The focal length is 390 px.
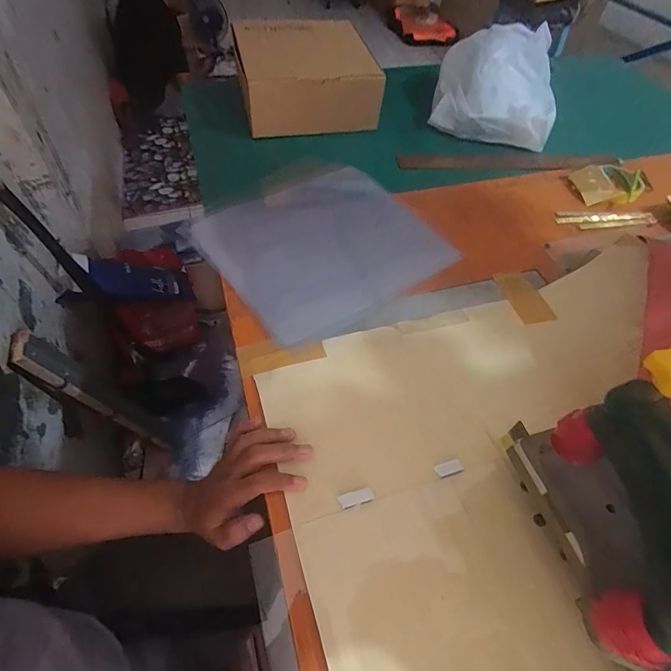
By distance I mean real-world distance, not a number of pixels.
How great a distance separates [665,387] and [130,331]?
48.26 inches

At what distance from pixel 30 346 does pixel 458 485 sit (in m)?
0.83

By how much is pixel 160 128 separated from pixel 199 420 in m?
2.01

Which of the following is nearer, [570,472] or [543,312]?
[570,472]

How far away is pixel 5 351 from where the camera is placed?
2.409ft

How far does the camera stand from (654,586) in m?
0.22

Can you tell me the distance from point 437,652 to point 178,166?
234.6cm

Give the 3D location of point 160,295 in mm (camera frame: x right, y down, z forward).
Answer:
(-493, -113, 1109)

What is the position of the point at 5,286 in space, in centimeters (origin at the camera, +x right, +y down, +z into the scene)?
(-68.7, -10.3, 81.8)

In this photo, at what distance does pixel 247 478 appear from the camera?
387mm

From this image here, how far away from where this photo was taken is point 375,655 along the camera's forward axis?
0.31 m

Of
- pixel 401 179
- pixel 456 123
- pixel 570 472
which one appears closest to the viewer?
pixel 570 472

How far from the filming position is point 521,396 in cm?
46.1

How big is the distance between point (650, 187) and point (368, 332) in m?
0.67

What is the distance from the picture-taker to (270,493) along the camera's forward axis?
379mm

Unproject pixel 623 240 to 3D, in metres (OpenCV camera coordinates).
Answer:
(0.373, -0.123, 0.509)

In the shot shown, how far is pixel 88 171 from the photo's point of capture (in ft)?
3.88

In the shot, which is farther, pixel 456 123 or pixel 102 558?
pixel 456 123

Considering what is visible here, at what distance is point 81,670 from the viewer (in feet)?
1.08

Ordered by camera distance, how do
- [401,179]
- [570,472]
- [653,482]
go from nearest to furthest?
[653,482] < [570,472] < [401,179]

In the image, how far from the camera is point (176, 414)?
4.291 feet

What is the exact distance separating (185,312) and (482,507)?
1017mm

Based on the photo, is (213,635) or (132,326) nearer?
(213,635)
